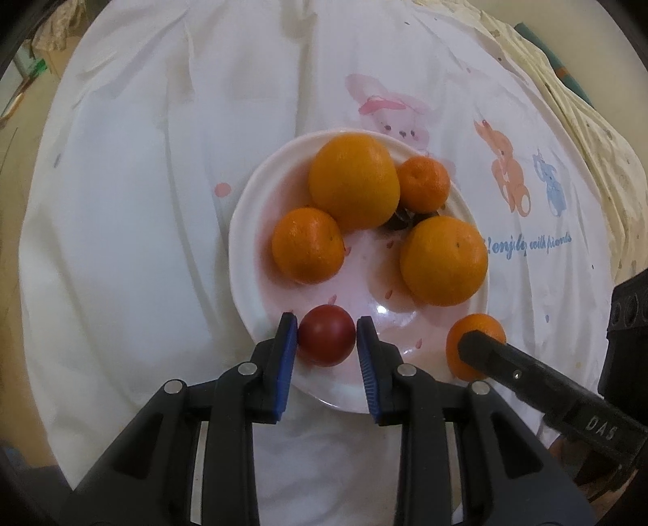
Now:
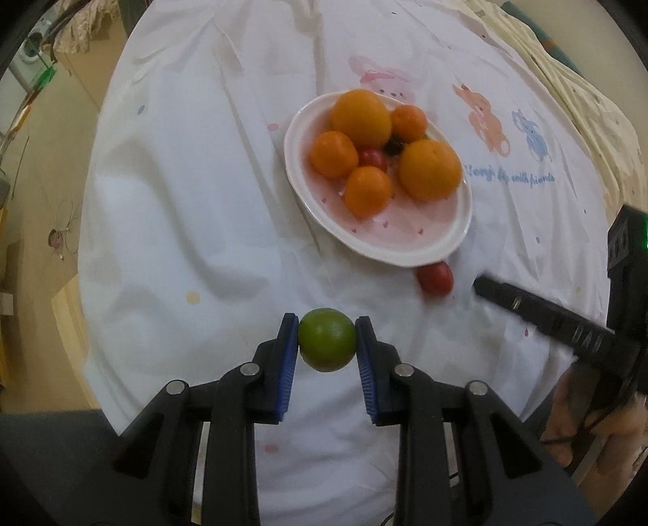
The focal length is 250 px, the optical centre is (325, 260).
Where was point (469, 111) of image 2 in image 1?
[492, 159]
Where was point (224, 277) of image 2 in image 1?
hidden
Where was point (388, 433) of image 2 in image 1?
out of view
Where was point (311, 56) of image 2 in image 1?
[295, 71]
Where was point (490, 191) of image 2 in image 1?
[508, 272]
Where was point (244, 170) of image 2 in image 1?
[176, 266]
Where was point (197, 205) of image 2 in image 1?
[114, 323]
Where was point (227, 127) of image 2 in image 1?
[157, 190]
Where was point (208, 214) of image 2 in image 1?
[129, 337]
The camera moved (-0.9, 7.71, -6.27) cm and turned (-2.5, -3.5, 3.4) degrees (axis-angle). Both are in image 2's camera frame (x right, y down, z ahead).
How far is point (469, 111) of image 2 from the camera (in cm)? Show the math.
Same point in image 1: (492, 159)
Lens distortion: too large to triangulate
Estimated depth ≈ 27.7 cm
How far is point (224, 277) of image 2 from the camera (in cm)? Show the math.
Same point in image 1: hidden, so can't triangulate
Estimated depth ≈ 16.8 cm
